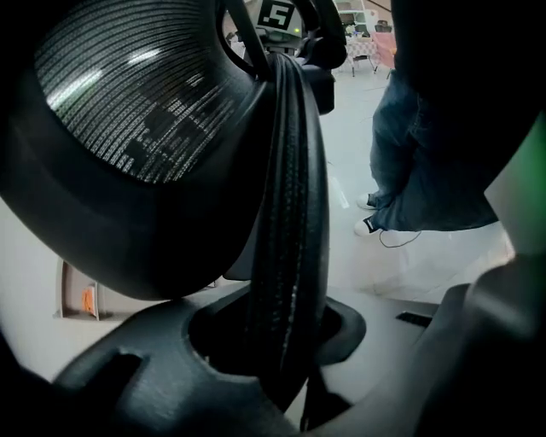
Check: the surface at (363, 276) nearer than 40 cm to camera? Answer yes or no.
no
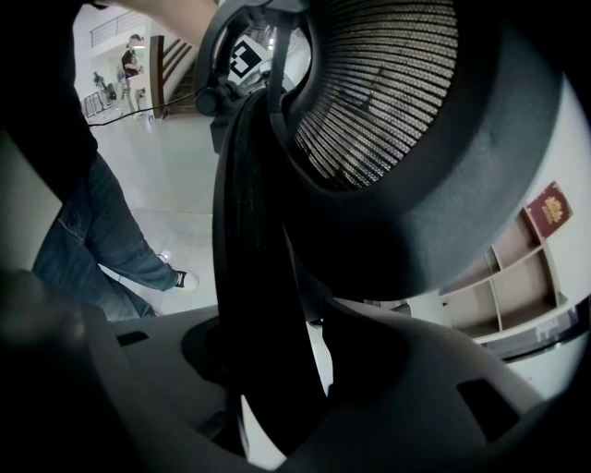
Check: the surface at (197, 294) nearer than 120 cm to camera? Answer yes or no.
yes
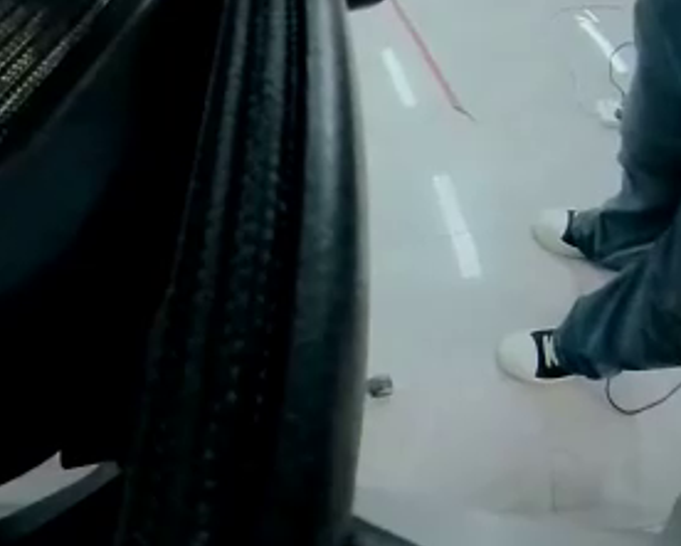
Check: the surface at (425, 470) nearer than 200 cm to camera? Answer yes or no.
yes
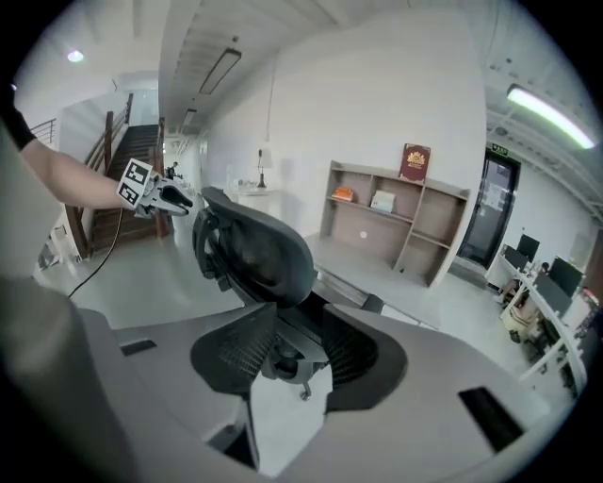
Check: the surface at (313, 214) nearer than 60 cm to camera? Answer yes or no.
no
